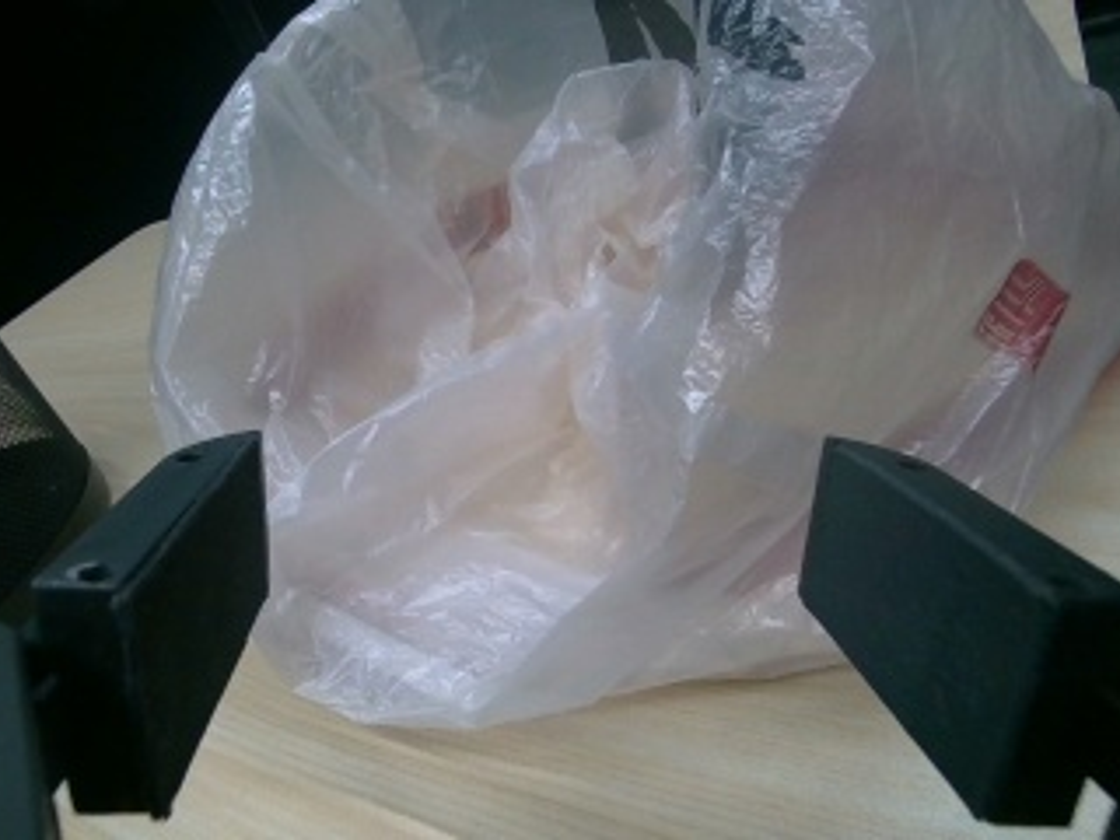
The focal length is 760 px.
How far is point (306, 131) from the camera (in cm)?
26.6
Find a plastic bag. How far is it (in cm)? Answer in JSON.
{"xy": [600, 246], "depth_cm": 28.0}
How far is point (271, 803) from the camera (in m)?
0.19
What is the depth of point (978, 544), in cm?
7.1
